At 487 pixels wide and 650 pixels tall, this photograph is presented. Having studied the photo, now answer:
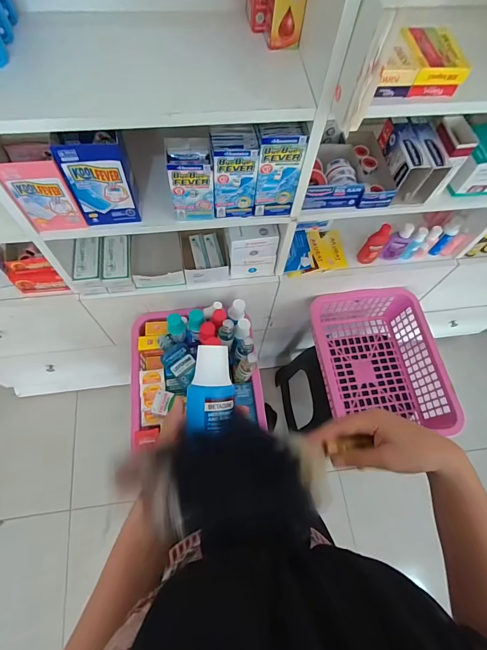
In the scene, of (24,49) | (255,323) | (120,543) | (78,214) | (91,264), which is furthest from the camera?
(255,323)

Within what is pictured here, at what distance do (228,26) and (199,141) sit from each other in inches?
7.25

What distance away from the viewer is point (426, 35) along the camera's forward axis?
49.4cm

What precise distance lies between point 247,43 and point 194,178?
0.23m

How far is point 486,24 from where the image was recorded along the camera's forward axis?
2.105 ft

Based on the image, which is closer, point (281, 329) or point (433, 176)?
point (433, 176)

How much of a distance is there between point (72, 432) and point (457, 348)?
1.73 m

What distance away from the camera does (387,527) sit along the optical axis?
19.90 inches

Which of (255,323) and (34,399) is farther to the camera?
(34,399)

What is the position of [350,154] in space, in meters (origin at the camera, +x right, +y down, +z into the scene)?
(0.216, -0.346, 0.699)

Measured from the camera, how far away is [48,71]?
516 millimetres

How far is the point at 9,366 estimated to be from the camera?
120.6 centimetres

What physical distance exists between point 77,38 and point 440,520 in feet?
2.66

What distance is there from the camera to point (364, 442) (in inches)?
15.07

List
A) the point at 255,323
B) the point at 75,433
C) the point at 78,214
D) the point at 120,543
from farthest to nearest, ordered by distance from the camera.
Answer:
the point at 75,433
the point at 255,323
the point at 78,214
the point at 120,543

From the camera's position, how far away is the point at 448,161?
632 mm

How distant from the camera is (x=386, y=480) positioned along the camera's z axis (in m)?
0.52

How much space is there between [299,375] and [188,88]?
3.063ft

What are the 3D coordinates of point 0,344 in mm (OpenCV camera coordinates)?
(-800, 65, 1133)

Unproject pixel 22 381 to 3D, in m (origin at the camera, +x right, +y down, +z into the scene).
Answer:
(-0.817, 0.207, 1.276)

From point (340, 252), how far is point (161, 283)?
46.7 cm

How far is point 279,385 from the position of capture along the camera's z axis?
1.38 metres

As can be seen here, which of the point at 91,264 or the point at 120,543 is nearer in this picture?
the point at 120,543
